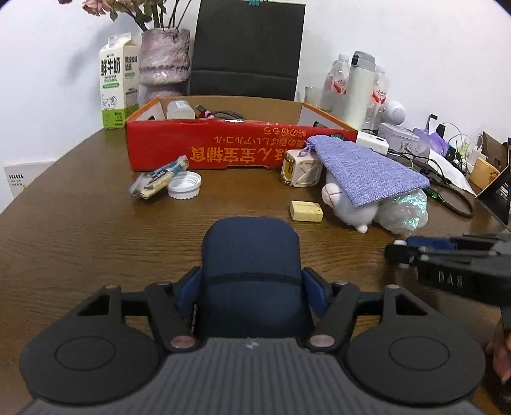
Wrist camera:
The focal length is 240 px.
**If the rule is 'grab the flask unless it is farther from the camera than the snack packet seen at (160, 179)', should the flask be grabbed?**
no

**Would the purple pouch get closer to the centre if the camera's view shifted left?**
no

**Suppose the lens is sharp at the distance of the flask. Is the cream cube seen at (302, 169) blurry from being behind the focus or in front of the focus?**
in front of the focus

